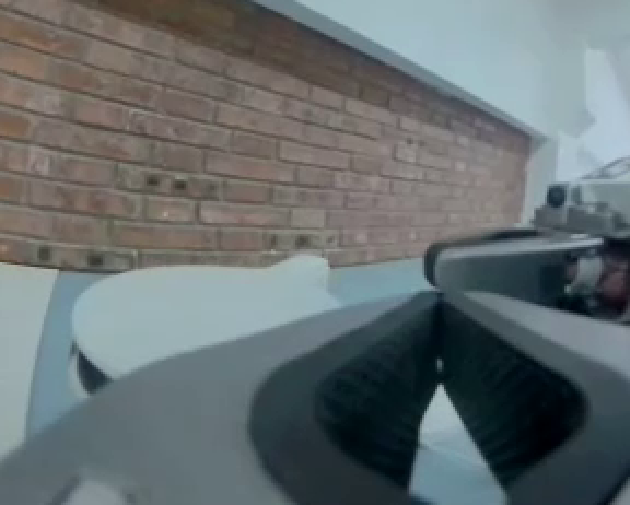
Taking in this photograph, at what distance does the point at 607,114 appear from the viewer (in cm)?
246.5

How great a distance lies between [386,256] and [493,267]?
3.239 feet

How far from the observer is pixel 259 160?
82.4cm

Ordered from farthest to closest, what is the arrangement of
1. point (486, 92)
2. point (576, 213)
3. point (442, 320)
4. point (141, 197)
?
point (486, 92) → point (141, 197) → point (576, 213) → point (442, 320)

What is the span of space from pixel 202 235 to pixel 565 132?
1994 mm

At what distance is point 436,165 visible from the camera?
1.178 meters

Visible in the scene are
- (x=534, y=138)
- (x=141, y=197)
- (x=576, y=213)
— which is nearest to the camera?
(x=576, y=213)

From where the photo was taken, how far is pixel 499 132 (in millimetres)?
1398

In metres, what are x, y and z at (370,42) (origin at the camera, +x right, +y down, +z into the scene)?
(0.127, -0.560, 0.762)

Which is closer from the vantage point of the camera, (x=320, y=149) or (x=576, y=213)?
(x=576, y=213)

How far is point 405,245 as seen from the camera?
117.8cm

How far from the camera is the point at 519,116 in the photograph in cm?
125.1

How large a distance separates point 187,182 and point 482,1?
1.270 metres

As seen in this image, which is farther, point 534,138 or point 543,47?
point 534,138

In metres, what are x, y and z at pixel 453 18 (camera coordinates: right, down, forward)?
(0.457, -0.807, 0.876)

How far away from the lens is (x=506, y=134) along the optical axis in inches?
56.72

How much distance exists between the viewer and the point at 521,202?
1670 mm

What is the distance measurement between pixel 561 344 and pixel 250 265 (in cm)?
84.7

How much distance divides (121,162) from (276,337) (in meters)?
0.729

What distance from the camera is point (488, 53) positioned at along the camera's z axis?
1028 mm

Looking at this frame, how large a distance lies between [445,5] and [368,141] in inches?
22.40

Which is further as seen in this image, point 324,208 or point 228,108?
point 324,208

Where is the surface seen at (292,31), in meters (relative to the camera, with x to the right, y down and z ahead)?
(-0.093, -0.565, 0.756)
